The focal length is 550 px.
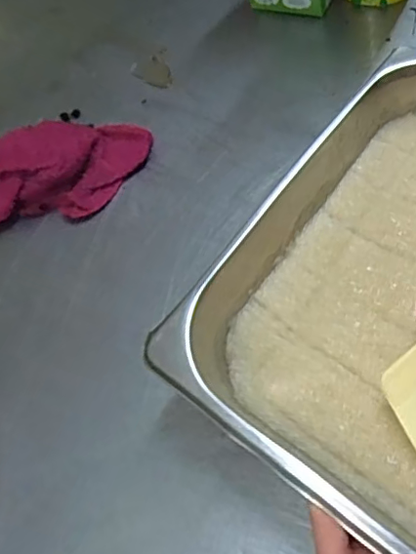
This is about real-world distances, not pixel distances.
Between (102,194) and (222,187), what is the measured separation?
109 mm

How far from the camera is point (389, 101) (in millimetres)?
426

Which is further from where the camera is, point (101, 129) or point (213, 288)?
point (101, 129)

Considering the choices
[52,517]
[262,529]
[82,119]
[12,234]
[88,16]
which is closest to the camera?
[262,529]

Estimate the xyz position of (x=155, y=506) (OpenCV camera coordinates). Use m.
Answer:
(-0.027, 0.134, 0.383)

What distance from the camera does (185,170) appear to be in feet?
1.662

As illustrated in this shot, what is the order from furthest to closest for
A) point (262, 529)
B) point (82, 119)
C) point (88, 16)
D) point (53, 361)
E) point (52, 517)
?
1. point (88, 16)
2. point (82, 119)
3. point (53, 361)
4. point (52, 517)
5. point (262, 529)

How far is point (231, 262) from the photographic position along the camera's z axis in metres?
0.377

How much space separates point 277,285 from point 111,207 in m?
0.184

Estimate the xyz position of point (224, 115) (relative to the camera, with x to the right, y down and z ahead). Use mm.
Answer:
(14, -160, 528)

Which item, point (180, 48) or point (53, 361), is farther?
point (180, 48)

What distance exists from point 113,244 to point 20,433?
14.8 cm

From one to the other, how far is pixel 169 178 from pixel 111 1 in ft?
0.978

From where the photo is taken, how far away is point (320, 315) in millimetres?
380

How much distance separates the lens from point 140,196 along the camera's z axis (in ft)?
1.648

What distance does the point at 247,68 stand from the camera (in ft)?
1.814

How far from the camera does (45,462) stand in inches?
16.51

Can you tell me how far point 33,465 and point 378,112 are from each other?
35.6cm

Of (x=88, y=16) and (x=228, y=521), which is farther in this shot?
(x=88, y=16)

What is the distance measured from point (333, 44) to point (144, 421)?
41.5 centimetres

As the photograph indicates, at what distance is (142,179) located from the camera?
1.676 feet

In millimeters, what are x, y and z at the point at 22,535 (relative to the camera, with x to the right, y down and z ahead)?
(-107, 149, 402)

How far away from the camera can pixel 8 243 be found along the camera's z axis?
0.513 metres
